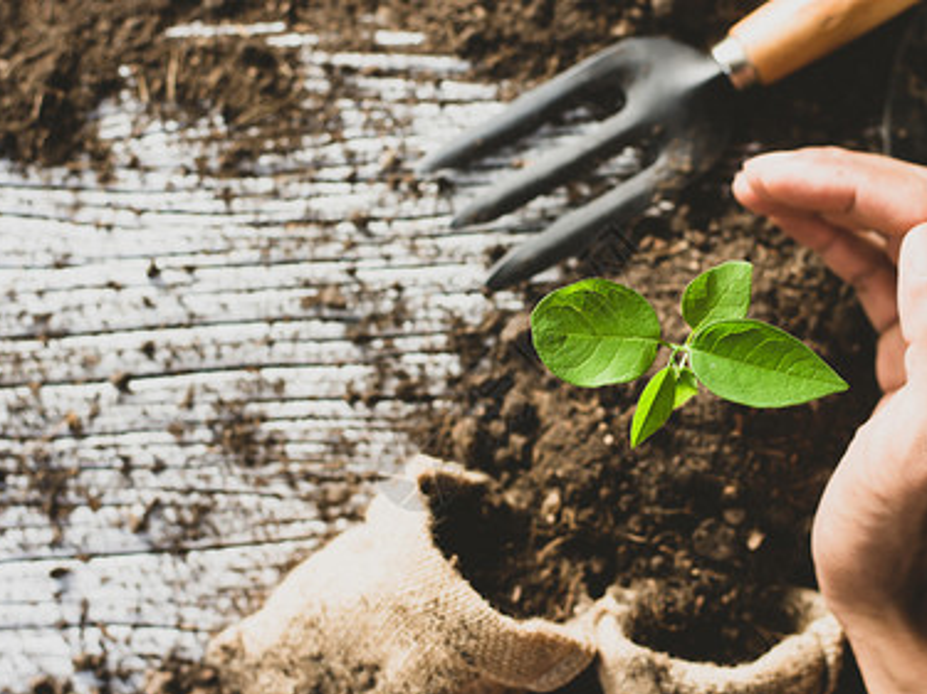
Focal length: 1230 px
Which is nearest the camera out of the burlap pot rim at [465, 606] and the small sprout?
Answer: the small sprout
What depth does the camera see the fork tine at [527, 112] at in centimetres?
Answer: 41.3 centimeters
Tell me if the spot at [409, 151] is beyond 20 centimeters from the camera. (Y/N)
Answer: Y
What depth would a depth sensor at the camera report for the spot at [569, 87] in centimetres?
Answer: 41.1 centimeters
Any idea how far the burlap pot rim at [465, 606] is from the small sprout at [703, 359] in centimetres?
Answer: 11.4 centimeters
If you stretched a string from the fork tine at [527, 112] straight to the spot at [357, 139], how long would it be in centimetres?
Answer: 6.3 centimeters
